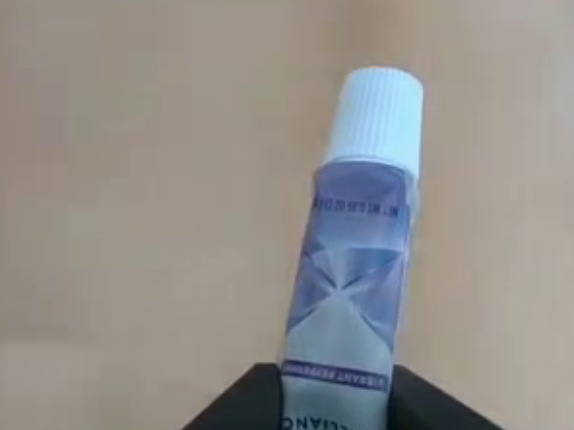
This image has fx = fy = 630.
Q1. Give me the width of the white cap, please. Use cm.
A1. 1.5 cm

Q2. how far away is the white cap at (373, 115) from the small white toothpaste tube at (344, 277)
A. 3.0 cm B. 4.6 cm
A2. A

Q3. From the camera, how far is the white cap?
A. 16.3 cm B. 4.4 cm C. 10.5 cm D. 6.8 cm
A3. C

